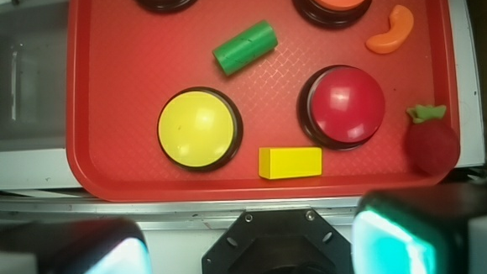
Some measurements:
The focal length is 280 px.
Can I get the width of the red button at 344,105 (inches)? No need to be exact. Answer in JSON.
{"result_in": 3}
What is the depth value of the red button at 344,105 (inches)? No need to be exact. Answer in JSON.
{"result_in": 10}
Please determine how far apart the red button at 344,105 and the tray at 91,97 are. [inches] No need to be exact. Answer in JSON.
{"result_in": 10}
